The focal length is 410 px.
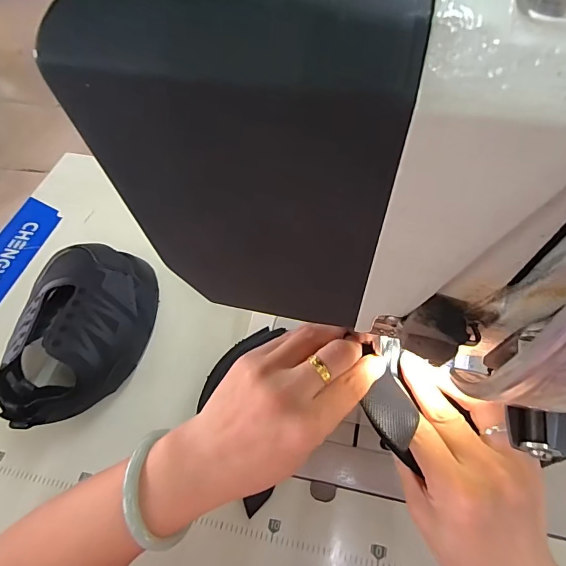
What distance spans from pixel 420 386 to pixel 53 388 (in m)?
0.339

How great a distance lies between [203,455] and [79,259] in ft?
1.181

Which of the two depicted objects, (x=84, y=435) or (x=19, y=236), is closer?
(x=84, y=435)

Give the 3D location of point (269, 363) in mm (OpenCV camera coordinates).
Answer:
(-7, 46, 229)

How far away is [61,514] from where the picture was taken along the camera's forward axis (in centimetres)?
26.7

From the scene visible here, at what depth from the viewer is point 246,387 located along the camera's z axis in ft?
0.747

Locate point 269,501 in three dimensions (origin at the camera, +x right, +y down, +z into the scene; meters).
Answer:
(-0.013, 0.214, 0.399)

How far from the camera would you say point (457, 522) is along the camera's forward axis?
207mm

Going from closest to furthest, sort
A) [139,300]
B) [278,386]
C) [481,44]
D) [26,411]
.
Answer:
[481,44] → [278,386] → [26,411] → [139,300]

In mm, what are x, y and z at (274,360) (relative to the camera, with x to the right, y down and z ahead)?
(-5, 44, 231)

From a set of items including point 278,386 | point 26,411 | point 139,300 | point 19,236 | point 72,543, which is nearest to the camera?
point 278,386

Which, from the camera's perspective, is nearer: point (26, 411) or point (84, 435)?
point (26, 411)

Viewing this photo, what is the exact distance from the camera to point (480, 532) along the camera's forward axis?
0.202m

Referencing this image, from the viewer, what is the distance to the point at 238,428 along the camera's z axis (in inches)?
8.78

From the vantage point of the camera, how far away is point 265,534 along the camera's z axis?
1.267ft

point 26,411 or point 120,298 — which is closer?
point 26,411

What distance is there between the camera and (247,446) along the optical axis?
8.72 inches

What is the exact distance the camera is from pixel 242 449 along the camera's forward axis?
224 mm

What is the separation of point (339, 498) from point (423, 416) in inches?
8.12

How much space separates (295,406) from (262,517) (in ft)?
0.805

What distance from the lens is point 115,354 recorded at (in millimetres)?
442

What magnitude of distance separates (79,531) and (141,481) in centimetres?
5.7

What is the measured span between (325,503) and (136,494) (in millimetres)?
225
